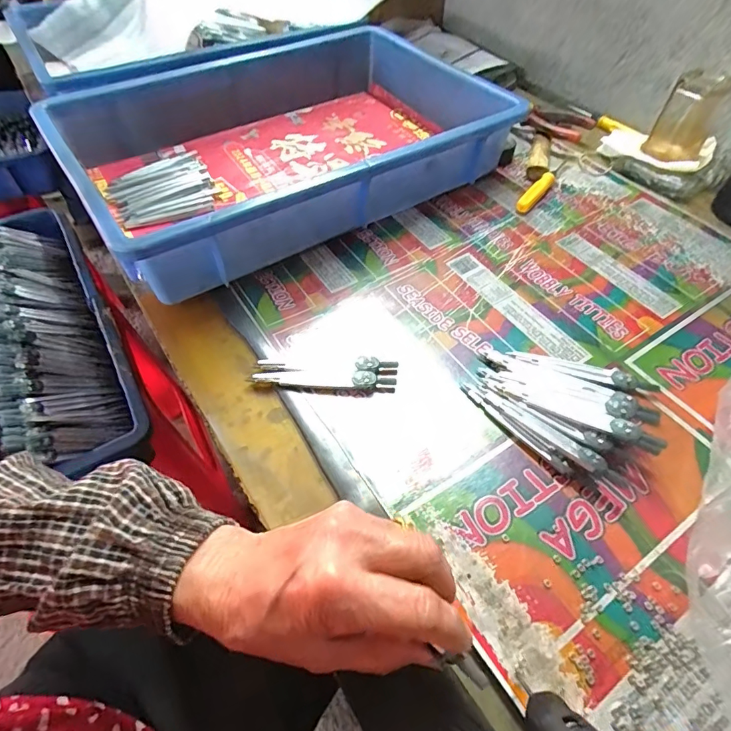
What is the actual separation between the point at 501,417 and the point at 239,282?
25.5cm

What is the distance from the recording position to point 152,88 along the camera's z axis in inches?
19.59

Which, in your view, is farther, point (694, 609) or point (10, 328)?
point (10, 328)

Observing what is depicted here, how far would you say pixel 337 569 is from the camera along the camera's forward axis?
18.5cm

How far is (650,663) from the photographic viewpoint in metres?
0.243

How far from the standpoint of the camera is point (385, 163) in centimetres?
39.3

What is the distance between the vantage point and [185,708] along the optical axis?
0.410m

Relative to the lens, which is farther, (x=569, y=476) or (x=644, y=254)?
(x=644, y=254)

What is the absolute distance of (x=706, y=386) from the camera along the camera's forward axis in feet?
1.156

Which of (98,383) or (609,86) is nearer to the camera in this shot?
(98,383)

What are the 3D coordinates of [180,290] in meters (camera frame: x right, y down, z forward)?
(-0.166, -0.068, 0.403)

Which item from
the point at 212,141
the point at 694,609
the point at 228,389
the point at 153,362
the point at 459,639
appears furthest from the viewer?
the point at 153,362

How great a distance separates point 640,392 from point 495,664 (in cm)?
22.6

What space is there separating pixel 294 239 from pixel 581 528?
0.326 m

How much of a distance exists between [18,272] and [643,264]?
0.702 metres

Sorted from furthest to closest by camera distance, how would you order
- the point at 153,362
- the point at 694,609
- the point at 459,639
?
1. the point at 153,362
2. the point at 694,609
3. the point at 459,639

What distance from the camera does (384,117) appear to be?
60.1 centimetres

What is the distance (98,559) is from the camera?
0.215 m

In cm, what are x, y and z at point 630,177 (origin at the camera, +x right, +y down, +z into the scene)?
(31.2, -22.1, 52.7)

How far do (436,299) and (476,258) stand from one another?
73 millimetres

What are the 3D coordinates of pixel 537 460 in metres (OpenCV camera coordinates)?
(0.121, 0.067, 0.314)

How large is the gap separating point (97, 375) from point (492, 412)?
0.427 meters

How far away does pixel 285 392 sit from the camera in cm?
34.1
